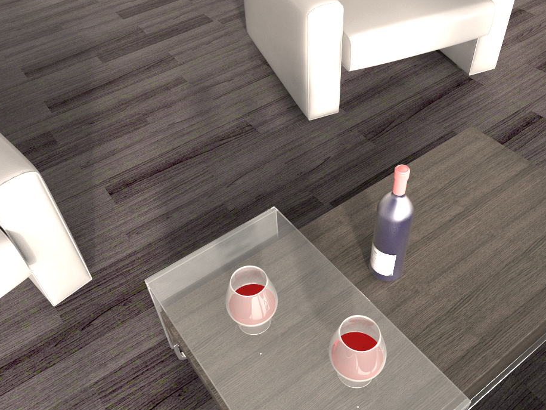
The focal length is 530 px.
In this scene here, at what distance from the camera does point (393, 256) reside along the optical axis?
1310 millimetres

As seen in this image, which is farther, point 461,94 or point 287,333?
point 461,94

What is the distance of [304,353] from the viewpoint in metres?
1.16

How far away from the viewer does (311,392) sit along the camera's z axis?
110 cm

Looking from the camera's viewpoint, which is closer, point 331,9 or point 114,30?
point 331,9

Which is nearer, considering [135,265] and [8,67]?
[135,265]

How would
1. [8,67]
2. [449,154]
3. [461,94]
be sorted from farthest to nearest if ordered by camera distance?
[8,67] > [461,94] > [449,154]

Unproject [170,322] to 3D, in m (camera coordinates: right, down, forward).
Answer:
(-0.26, 0.30, 1.35)

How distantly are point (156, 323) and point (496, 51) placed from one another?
1.84 m

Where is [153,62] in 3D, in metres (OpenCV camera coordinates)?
(-0.60, -0.72, 2.65)

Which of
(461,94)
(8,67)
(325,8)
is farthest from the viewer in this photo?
(8,67)

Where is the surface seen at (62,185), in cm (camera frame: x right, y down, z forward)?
(-83, -8, 207)

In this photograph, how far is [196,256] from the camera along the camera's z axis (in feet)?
4.46

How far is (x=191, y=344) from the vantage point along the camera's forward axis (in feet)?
3.91

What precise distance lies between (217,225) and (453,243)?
2.67ft

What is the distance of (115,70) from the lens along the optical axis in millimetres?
2623

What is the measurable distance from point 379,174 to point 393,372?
1.03 metres

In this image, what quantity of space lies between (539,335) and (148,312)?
111 centimetres

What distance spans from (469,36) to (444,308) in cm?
127

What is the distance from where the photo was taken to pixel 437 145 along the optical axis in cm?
212

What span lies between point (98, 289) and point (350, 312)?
0.90 m

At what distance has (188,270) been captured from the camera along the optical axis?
4.36ft

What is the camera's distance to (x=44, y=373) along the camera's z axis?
154 centimetres
